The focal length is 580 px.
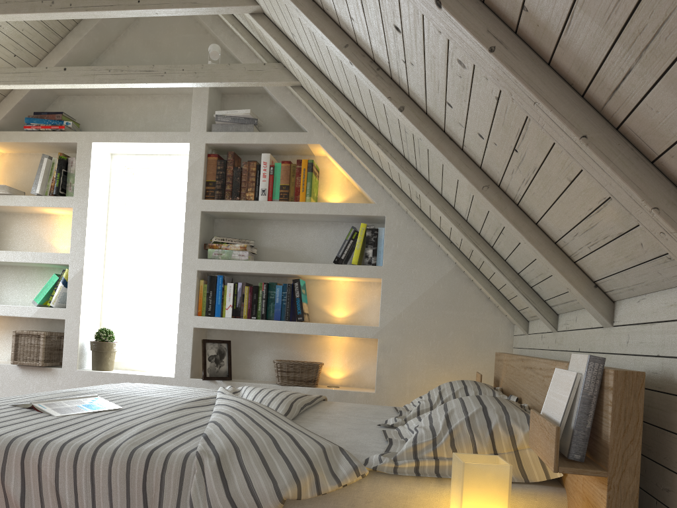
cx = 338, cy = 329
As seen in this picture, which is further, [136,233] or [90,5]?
[136,233]

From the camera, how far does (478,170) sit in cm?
136

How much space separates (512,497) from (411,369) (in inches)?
72.5

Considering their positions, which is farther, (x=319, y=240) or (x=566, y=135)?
(x=319, y=240)

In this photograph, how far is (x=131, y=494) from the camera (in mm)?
1283

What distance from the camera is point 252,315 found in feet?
10.6

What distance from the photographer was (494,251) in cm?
194

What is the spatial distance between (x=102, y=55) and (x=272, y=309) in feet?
6.44

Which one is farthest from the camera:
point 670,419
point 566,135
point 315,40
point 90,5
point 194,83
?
point 194,83

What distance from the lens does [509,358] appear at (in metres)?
2.25

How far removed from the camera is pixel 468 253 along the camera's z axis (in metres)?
2.43

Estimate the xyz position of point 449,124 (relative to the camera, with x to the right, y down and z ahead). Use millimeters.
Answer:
(248, -460, 1301)

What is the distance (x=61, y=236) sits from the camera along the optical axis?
3622 millimetres

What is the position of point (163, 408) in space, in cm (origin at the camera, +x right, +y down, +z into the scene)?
(-55, 25, 183)

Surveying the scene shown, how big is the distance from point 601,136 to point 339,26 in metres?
0.90

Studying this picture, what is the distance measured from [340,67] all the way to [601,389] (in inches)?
48.9

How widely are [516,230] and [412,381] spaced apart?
177cm

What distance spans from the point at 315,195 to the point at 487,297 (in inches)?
44.0

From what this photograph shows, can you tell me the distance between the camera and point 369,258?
123 inches

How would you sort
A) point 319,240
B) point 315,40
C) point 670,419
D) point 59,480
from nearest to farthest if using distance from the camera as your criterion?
1. point 670,419
2. point 59,480
3. point 315,40
4. point 319,240

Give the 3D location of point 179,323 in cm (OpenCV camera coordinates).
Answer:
(-89, -3, 326)

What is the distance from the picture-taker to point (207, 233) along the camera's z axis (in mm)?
3369

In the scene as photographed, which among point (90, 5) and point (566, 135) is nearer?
point (566, 135)
